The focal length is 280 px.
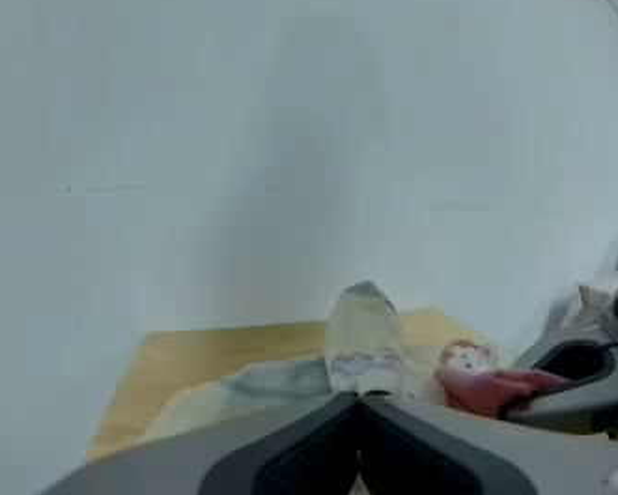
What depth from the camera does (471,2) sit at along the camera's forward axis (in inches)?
19.23

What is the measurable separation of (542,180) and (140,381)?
1.014 metres

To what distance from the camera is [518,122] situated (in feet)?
1.897

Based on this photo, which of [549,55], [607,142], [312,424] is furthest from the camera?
[607,142]

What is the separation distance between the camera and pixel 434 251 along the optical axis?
1.905ft

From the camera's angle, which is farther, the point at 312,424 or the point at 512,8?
the point at 512,8

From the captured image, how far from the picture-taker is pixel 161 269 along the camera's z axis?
1.513ft

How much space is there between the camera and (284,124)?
18.27 inches

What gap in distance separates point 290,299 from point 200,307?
161 millimetres

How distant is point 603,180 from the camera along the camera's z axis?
73.4 centimetres

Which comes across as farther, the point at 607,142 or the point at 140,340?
the point at 607,142

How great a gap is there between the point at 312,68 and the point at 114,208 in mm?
408

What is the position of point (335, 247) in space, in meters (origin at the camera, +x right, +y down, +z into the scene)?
(0.048, 0.000, 0.526)

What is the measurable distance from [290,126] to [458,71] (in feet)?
1.342

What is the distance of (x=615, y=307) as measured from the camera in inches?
5.35

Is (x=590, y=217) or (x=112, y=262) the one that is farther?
(x=590, y=217)

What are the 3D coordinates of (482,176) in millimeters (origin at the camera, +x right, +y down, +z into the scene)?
(406, -173, 577)

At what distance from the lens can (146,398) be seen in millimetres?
305

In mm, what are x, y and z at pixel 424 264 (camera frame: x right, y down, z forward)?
(253, 37, 581)

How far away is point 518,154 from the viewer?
0.595m

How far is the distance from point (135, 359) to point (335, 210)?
1.353 feet

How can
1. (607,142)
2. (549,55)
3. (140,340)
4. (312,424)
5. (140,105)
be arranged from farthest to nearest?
(607,142) → (549,55) → (140,340) → (140,105) → (312,424)

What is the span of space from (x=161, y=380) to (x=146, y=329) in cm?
15.9
